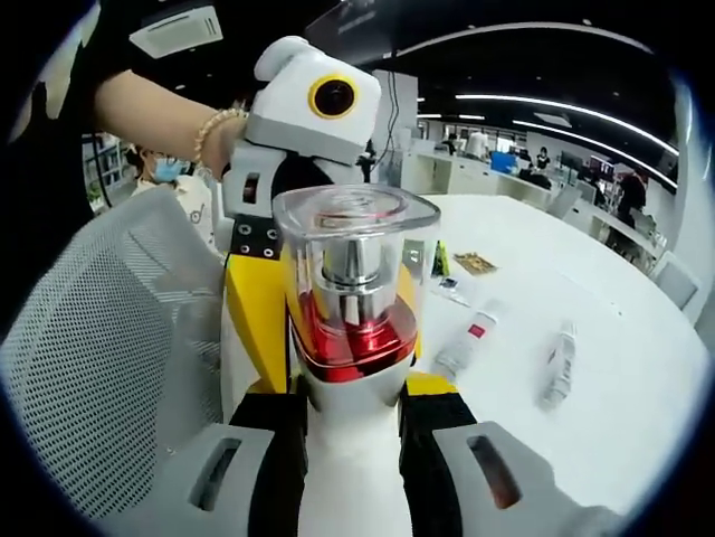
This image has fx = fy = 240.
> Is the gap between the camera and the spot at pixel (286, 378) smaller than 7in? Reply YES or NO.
YES
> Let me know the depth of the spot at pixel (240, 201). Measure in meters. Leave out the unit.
0.105
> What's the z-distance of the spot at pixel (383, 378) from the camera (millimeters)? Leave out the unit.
73
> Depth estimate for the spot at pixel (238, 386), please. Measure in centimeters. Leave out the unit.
17.5
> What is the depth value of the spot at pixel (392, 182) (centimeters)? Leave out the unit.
399.9
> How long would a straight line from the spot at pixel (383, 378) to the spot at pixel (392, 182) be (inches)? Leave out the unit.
168.6
